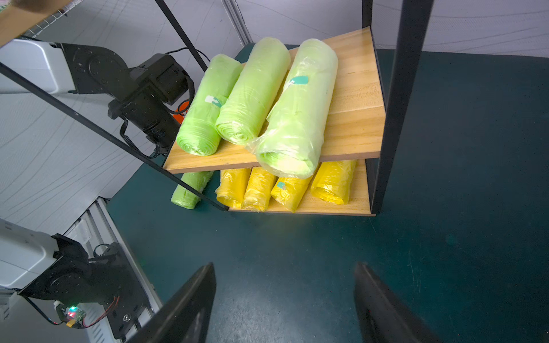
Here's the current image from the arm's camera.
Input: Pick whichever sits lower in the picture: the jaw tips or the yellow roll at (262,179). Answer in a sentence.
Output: The jaw tips are lower in the picture.
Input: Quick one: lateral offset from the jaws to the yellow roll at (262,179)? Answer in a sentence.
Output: The TCP must translate sideways to align with the yellow roll at (262,179), by 3.1 centimeters to the left.
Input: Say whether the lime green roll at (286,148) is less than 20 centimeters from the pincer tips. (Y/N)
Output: Y
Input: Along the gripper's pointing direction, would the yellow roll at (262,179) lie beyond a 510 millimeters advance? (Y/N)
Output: N
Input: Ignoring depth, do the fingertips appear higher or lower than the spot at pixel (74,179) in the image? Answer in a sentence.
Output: In the image, the fingertips appear lower than the spot at pixel (74,179).
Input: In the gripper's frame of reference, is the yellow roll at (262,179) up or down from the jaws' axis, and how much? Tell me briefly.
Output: Shift 9.1 centimeters down.
